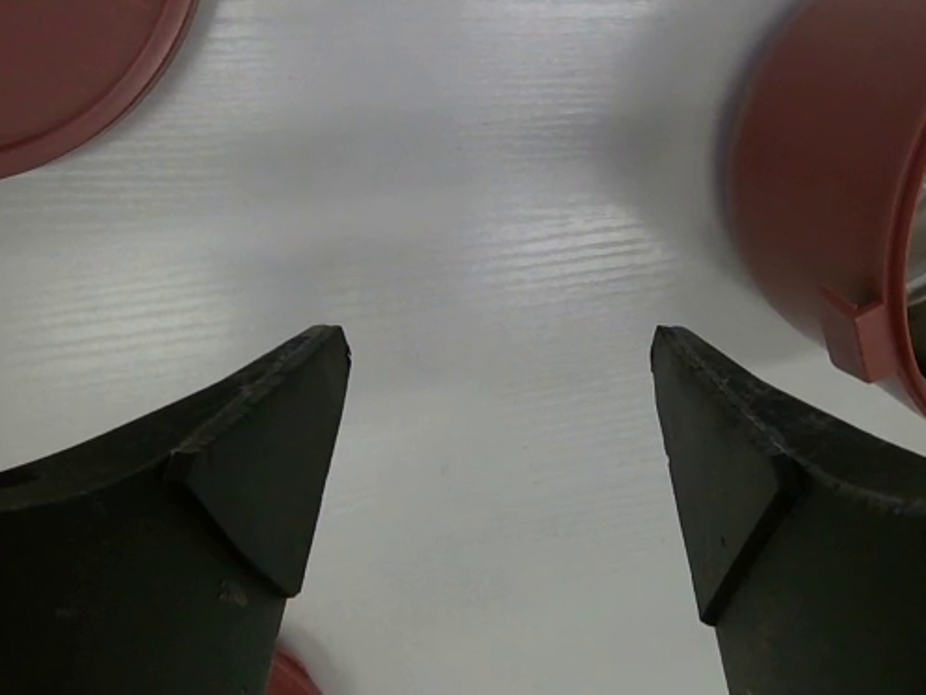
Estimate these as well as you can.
[request] do i go right to grab the dark-red round lid near x=39, y=64?
(a) Yes
(b) No
[reply] b
[request] Determine if the end effector, advanced 200 millimetres along its pointing direction, would still be short of the dark-red round lid near x=39, y=64.
(a) No
(b) Yes
[reply] a
